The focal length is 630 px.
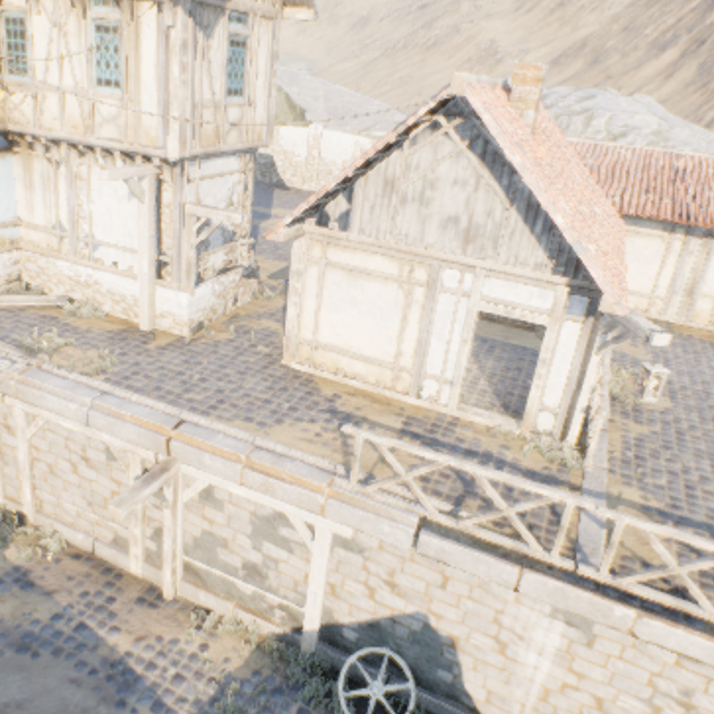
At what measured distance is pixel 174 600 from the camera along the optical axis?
11.5 metres

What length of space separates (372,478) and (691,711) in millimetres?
5002

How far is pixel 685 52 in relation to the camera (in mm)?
58782

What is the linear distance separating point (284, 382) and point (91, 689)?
613cm

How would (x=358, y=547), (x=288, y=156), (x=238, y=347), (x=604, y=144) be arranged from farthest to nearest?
(x=288, y=156) → (x=604, y=144) → (x=238, y=347) → (x=358, y=547)

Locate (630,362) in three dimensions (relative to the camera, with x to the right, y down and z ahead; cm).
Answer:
(659, 9, 1605)

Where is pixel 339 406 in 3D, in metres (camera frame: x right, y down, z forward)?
(-0.39, 0.91, 12.17)

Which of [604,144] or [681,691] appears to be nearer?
[681,691]

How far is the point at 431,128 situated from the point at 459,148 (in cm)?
58

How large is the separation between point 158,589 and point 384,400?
5.56 m

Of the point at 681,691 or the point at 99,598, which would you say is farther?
the point at 99,598

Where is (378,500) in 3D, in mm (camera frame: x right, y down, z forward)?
(276, 2097, 9502)

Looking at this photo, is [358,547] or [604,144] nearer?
[358,547]

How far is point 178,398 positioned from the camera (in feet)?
38.0

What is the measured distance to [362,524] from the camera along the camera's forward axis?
9.51 meters

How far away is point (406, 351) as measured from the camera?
1234cm

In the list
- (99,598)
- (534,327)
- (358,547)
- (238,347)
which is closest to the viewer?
(358,547)

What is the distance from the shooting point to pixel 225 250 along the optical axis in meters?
15.2

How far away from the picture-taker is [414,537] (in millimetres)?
9354

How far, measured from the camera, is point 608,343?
34.6 ft

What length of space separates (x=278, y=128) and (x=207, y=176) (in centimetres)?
1947

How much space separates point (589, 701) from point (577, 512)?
2539mm

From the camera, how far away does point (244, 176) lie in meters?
15.2
